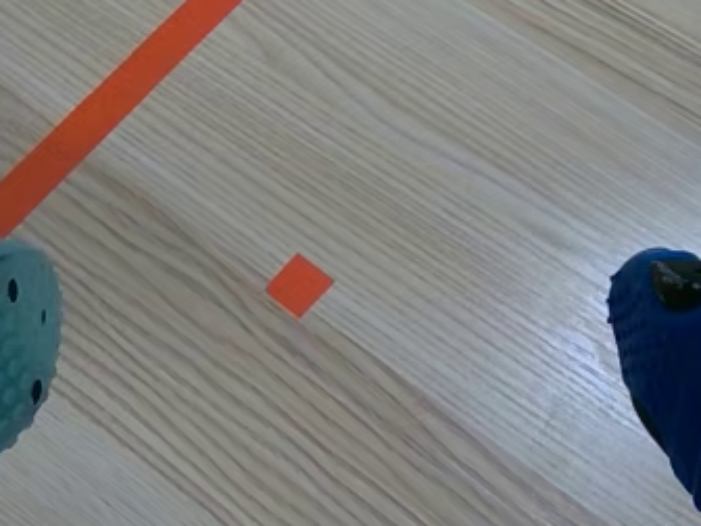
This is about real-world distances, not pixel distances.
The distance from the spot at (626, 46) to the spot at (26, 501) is 30.2 centimeters.
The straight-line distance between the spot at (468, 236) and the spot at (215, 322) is 10.3 centimeters.
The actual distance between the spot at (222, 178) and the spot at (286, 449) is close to 11.3 centimeters.
